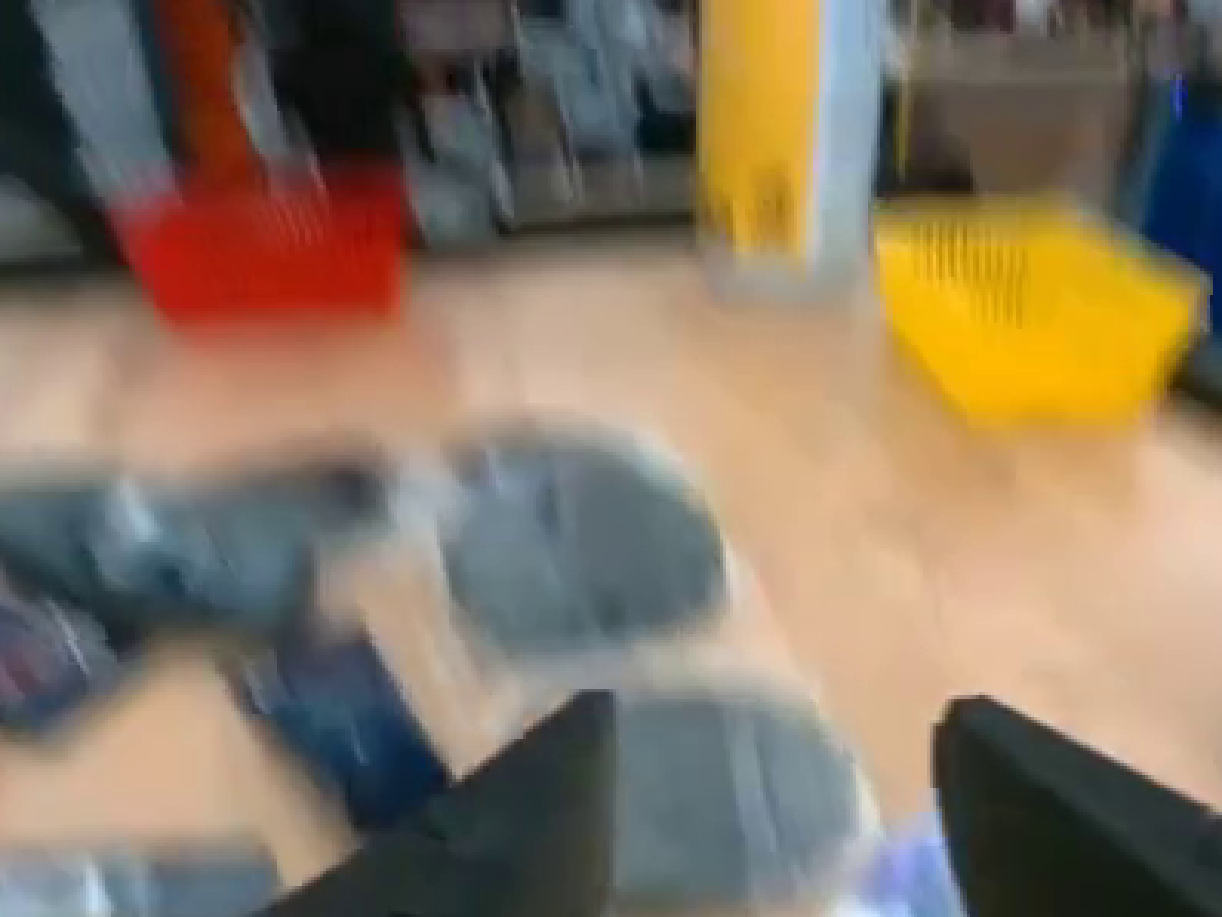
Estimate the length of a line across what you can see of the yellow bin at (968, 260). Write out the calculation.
Real size ≈ 14.6 cm
Edges: (888, 312), (1201, 312)
Size in pixels = 1201 − 888 = 313 px
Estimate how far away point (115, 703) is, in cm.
30.1
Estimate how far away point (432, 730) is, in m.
0.292
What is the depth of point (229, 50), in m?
1.814
